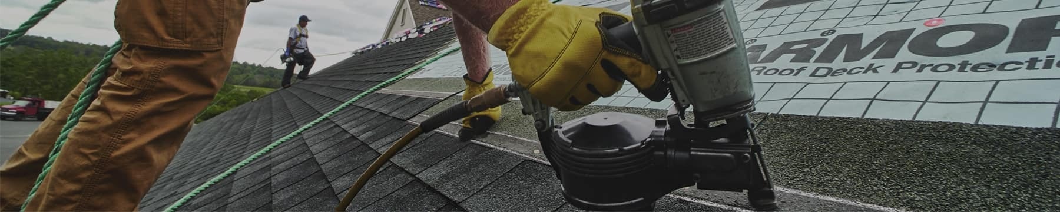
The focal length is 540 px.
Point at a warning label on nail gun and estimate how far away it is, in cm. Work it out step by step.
Position in the image: (701, 37)
Endpoints: (670, 46), (731, 30)
Apparent span = √((731 - 670)² + (46 - 30)²) = 63 px
Real span ≈ 7.8 cm
Depth = focal length × real span / apparent span = 540 × 7.8 / 63 = 66.9 cm
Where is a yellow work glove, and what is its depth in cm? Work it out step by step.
Position in the image: (479, 116)
Endpoints: (473, 137), (486, 72)
Apparent span = √((486 - 473)² + (137 - 72)²) = 66 px
Real span ≈ 18.0 cm
Depth = focal length × real span / apparent span = 540 × 18.0 / 66 = 147.3 cm
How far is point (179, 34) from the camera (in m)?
0.94
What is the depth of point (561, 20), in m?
0.81
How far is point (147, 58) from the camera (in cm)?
93.7
